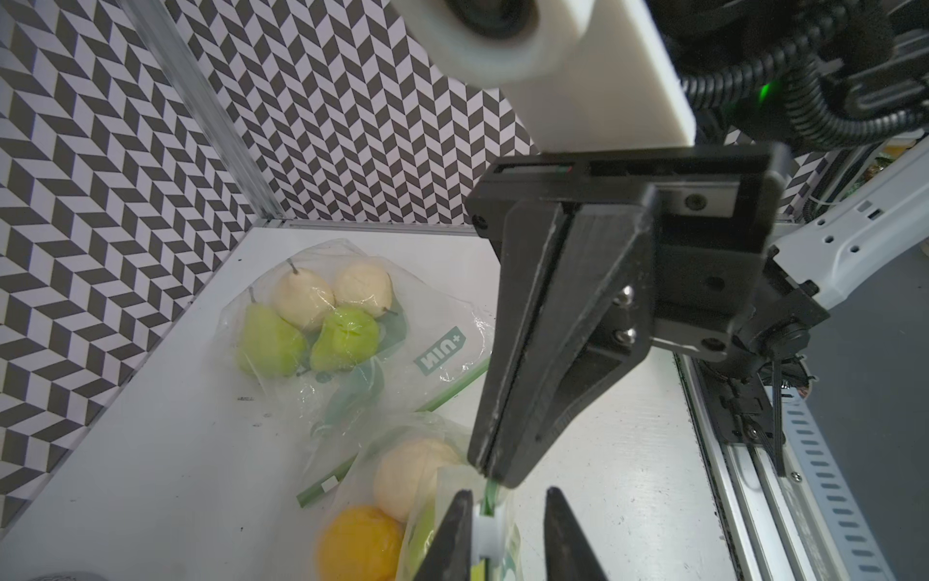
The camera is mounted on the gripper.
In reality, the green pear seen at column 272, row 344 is 7 cm wide.
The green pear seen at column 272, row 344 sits 37 cm from the camera.
